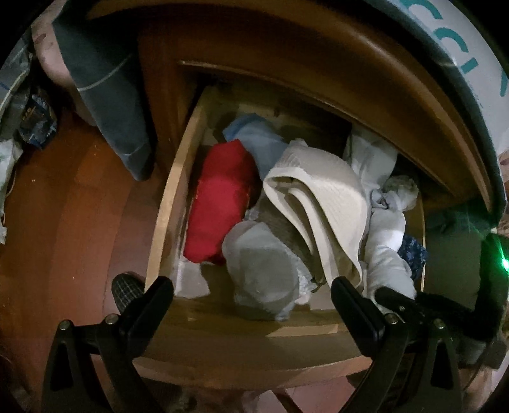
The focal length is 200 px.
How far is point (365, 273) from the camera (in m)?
0.20
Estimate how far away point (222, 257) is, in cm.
19.1
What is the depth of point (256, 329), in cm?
15.1
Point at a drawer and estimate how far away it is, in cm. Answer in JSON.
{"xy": [202, 344], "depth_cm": 11.3}
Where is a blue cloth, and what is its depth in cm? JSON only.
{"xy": [251, 129], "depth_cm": 21.9}
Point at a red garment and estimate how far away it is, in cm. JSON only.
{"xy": [228, 179], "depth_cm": 18.1}
